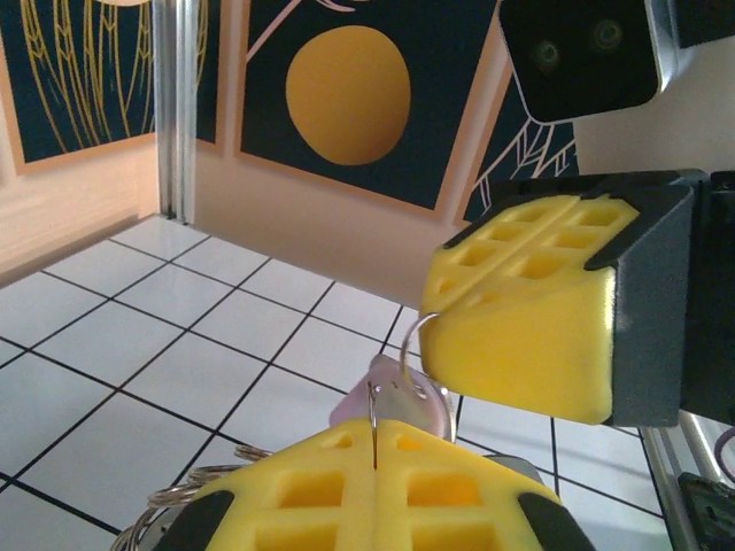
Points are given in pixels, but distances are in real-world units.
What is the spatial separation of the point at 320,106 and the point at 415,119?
5.24 inches

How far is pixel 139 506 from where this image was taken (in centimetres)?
32.4

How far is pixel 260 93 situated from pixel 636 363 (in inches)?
25.47

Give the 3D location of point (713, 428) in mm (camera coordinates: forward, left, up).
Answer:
(532, -412, -178)

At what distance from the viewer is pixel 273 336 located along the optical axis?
51.1 cm

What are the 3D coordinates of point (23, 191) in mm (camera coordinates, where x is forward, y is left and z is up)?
(504, 383, 98)

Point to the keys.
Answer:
(396, 385)

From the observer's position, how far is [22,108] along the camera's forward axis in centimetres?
47.3

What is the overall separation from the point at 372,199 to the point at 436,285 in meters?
0.565

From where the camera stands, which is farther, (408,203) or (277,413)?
(408,203)

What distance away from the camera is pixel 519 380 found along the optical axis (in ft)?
0.313

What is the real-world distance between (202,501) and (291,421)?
0.372 metres

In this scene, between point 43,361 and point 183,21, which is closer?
point 43,361

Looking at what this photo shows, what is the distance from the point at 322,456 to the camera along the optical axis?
75 millimetres

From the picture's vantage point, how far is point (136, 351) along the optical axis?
1.473 ft

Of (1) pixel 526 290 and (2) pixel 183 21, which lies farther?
(2) pixel 183 21

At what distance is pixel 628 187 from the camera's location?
0.391ft

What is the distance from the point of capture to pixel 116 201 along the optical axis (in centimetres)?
64.5
